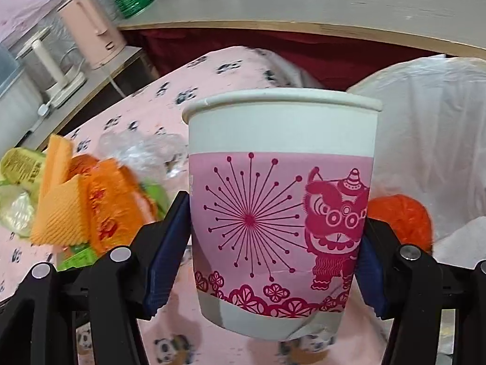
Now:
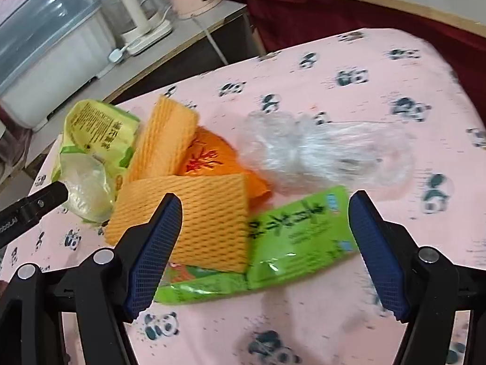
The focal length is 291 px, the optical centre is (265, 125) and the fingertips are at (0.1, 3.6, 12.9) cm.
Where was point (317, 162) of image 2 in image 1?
[139, 166]
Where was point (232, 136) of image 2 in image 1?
[103, 156]
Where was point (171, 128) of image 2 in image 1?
[58, 156]
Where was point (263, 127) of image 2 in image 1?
[110, 146]
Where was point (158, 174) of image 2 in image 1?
[54, 189]
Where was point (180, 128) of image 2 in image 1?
[63, 155]
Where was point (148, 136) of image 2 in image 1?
[47, 164]
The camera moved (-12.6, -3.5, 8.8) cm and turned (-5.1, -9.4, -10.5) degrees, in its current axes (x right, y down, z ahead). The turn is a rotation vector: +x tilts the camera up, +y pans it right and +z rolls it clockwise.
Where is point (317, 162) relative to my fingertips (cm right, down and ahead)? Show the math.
Same point in image 1: (139, 166)
Lens distortion: too large to triangulate
Depth by eye ≈ 21.1 cm
Right of the camera = (x − centre x) × depth ÷ focal length = (317 − 265) × 21.1 ÷ 291 = 3.8 cm
Down from the camera = (y − centre y) × depth ÷ focal length = (162 − 125) × 21.1 ÷ 291 = 2.7 cm
Offset = (right, down, depth) − fingertips = (3.8, 2.7, 21.1) − (0.1, 3.6, 12.9) = (3.7, -0.9, 8.2) cm
Between the fingers? no
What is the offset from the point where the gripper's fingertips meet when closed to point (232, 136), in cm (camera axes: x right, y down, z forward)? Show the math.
Same point in image 1: (103, 156)
Lens distortion: too large to triangulate
Depth by eye ≈ 31.2 cm
Right of the camera = (x − centre x) × depth ÷ focal length = (232 − 265) × 31.2 ÷ 291 = -3.5 cm
Down from the camera = (y − centre y) × depth ÷ focal length = (136 − 125) × 31.2 ÷ 291 = 1.2 cm
Offset = (right, down, depth) − fingertips = (-3.5, 1.2, 31.2) − (0.1, 3.6, 12.9) = (-3.6, -2.4, 18.3) cm
Between the fingers? no
